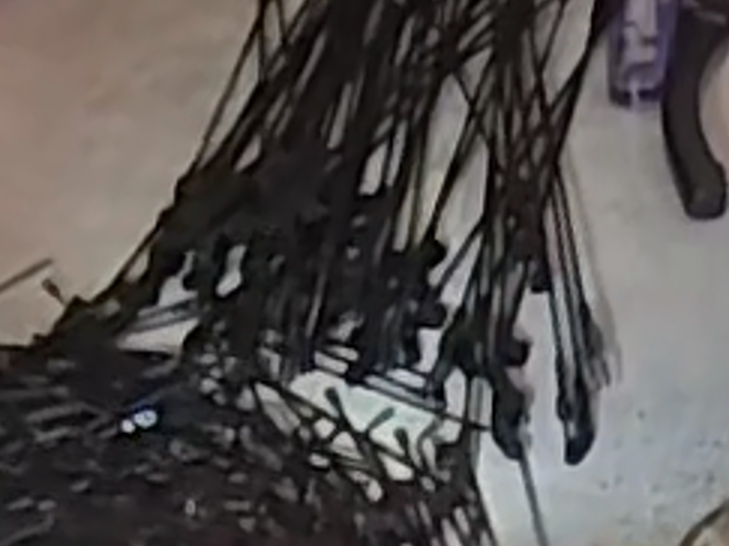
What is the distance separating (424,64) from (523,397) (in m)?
0.167

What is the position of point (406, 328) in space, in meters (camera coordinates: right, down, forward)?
(0.012, 0.015, 0.462)

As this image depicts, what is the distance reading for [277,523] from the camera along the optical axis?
0.407 metres

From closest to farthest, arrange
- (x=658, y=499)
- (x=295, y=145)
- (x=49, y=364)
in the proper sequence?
(x=658, y=499)
(x=49, y=364)
(x=295, y=145)

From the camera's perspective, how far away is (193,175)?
52.8 centimetres

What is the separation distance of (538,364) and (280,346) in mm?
71

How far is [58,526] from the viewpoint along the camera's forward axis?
405 millimetres

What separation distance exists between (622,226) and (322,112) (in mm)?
119

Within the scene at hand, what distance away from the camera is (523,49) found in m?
0.567

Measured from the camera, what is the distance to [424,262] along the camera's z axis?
18.98 inches

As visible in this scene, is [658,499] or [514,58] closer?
[658,499]

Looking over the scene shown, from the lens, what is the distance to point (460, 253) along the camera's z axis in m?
0.482

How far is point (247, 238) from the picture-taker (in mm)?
495

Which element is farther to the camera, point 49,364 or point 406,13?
point 406,13

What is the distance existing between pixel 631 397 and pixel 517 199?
3.39 inches

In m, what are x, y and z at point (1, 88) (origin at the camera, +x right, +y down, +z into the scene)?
(-0.125, -0.064, 0.599)

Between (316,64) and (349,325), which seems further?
(316,64)

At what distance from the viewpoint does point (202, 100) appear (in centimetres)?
57.5

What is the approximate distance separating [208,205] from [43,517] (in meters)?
0.132

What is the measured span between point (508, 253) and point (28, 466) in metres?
0.144

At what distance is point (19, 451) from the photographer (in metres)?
0.425

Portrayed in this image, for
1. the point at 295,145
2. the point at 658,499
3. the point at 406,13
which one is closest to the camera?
the point at 658,499

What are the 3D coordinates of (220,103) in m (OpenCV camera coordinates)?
(-0.048, -0.056, 0.570)
